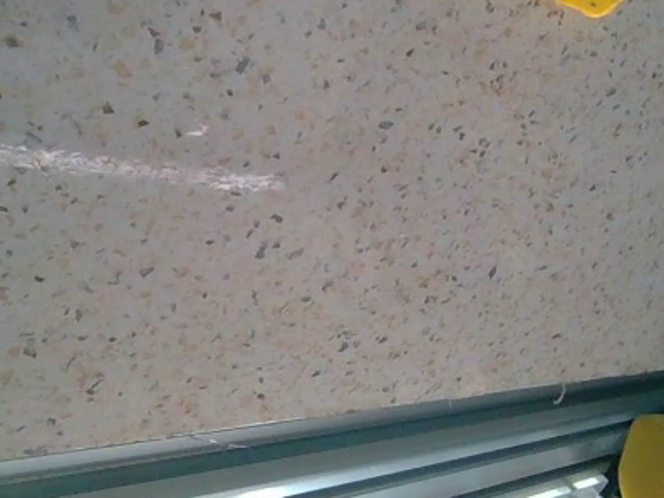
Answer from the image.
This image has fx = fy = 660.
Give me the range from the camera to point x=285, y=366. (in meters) 0.210 meters
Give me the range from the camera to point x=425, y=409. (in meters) 0.283 meters
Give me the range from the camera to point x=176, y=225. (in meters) 0.158 meters
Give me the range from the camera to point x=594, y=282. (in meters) 0.286 meters
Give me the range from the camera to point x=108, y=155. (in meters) 0.138 meters
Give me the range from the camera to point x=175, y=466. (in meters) 0.228 meters
